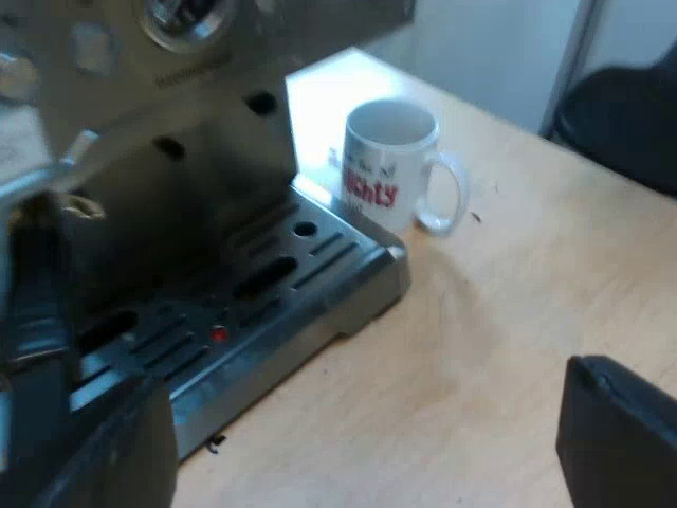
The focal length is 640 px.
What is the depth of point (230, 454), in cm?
41.7
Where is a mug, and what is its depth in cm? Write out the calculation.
Location: (391, 156)
Endpoints: (400, 231), (412, 104)
Size in pixels = sqrt((412 - 400)^2 + (231 - 104)^2) = 128 px
Actual size ≈ 11.1 cm
Depth = focal length * actual size / size in pixels = 640 * 11.1 / 128 = 55.5 cm
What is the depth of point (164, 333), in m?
0.41
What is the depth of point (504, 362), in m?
0.48
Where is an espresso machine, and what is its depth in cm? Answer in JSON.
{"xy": [184, 272], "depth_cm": 45.4}
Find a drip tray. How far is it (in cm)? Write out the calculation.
Location: (304, 279)
Endpoints: (193, 267), (278, 382)
Size in pixels = sqrt((278 - 193)^2 + (382 - 267)^2) = 143 px
Actual size ≈ 10.3 cm
Depth = focal length * actual size / size in pixels = 640 * 10.3 / 143 = 46.1 cm
